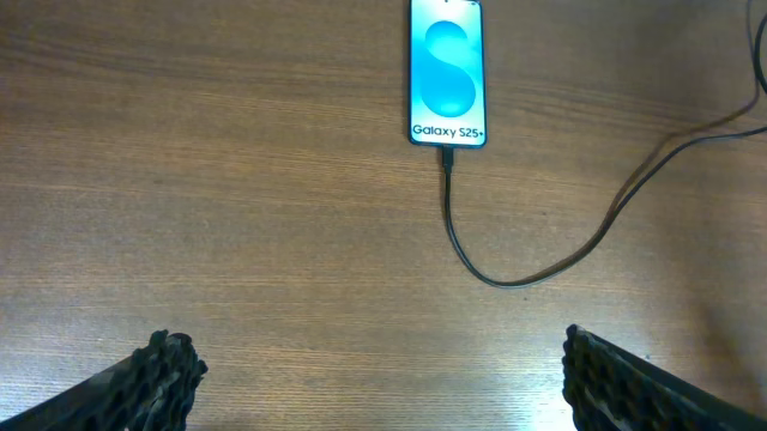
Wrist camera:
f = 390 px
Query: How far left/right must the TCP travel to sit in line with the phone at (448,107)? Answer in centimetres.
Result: Right by 6.2 cm
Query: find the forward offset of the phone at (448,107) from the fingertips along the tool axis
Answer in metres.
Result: Roughly 0.309 m
